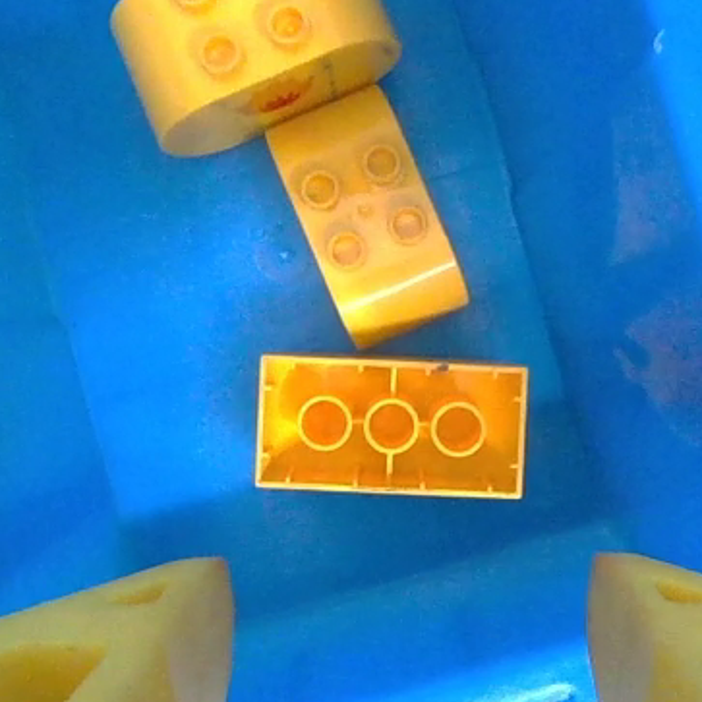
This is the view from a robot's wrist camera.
Input: Nudging the blue tray at [685, 157] so it sits further from the image's vertical centre line means moving it which way, right or left?
Output: right
Input: The blue tray at [685, 157] lands on which side, right or left, if the image is flipped top-to-bottom?
Output: right
